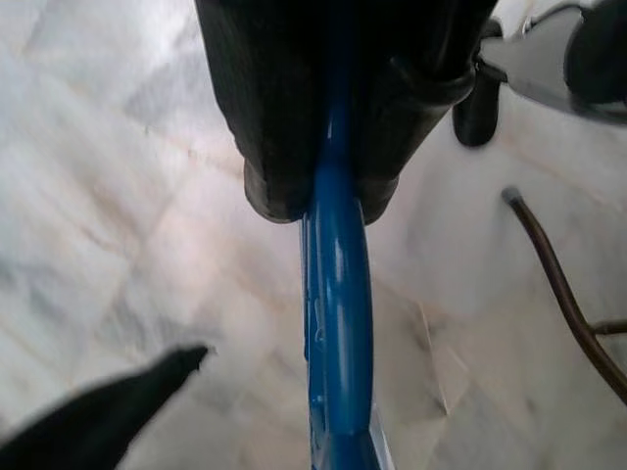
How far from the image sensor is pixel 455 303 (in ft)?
2.043

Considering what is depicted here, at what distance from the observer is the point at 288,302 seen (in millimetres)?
626

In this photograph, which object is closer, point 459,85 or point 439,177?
point 459,85

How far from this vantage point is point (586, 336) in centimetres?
56.5

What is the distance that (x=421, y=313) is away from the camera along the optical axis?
0.626 meters

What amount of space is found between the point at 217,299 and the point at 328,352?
23.15 inches

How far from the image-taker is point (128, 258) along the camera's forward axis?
625mm

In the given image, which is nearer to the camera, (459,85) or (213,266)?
(459,85)

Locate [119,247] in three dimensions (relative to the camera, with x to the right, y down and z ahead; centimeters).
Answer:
(-31.2, 0.9, 62.3)

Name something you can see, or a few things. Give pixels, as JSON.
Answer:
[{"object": "blue hanger", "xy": [337, 322]}]

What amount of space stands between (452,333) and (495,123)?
0.330 m

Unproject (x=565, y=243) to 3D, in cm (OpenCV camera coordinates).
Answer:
(38.6, 0.3, 60.3)

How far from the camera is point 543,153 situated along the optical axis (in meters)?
0.597

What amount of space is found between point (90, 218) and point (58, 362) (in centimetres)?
24.6

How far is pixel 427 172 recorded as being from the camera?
602mm

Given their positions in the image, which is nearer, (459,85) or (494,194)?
(459,85)

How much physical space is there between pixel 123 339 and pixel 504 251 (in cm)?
62.2

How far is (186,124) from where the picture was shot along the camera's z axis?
0.603 meters
